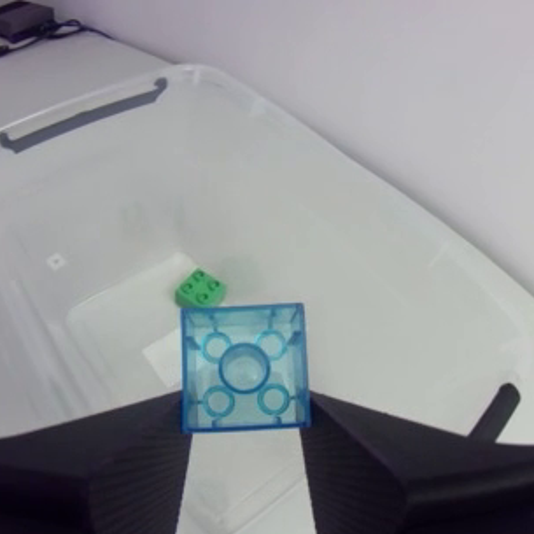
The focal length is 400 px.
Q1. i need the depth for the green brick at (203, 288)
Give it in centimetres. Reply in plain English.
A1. Relative to the camera, the green brick at (203, 288) sits at a depth of 32.8 cm.

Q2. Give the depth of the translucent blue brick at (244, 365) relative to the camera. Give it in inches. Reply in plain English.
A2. From the lens, the translucent blue brick at (244, 365) is about 3.9 in away.

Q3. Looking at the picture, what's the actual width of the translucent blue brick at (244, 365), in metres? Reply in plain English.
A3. For the translucent blue brick at (244, 365), the width is 0.032 m.

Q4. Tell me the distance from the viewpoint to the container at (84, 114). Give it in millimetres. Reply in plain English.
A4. The container at (84, 114) has a depth from the camera of 219 mm.

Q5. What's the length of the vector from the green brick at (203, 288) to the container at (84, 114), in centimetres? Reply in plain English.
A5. distance from the green brick at (203, 288) to the container at (84, 114) is roughly 16.8 cm

